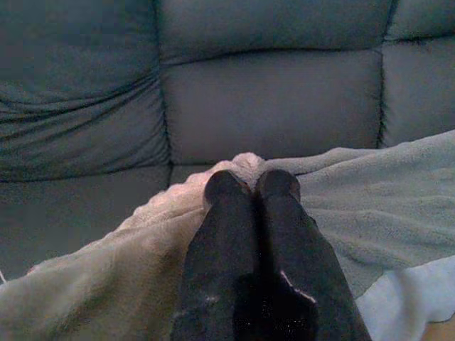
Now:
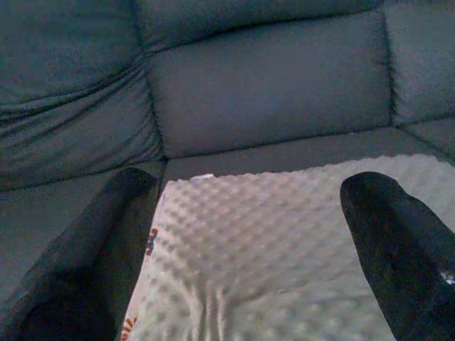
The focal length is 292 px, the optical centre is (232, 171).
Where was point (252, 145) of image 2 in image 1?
hidden
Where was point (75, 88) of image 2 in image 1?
[94, 93]
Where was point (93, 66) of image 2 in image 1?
[113, 75]
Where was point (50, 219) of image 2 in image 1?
[67, 215]
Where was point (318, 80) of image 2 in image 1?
[317, 107]
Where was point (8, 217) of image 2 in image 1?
[27, 209]
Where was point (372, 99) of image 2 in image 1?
[362, 128]
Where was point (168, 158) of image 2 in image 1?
[174, 164]
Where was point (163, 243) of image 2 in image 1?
hidden
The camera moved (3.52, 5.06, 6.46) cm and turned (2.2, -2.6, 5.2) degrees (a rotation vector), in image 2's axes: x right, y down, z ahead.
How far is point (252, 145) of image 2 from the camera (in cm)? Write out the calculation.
Match in image 1: hidden, so can't triangulate
Depth ≈ 64.6 cm
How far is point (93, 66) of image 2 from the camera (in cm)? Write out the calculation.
Match in image 1: (113, 75)
Lens distortion: small
With the camera's turn undone = (113, 75) rotated by (-2.2, 2.6, -5.2) degrees = (122, 99)
Parallax in y = 99 - 66 = 33 px
Pixels from centre = 99 - 171 = -72 px
Depth = (focal length · move down - pixels from centre · move ahead) / parallax = (292 · 5.06 - (-72) · 6.46) / 33 = (1477.52 - (-465.12)) / 33 = 1942.64 / 33 = 58.9 cm
